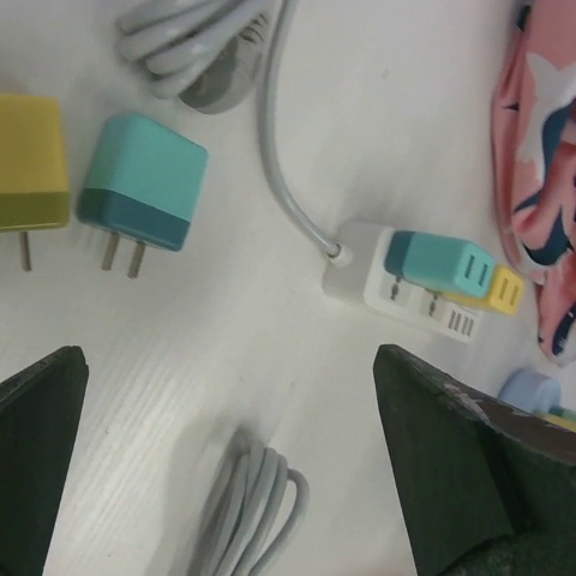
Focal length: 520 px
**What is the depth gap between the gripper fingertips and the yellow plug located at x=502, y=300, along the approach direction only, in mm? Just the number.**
111

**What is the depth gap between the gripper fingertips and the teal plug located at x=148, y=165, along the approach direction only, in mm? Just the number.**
83

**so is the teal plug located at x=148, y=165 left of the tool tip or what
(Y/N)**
Y

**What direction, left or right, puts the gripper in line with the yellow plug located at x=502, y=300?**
right

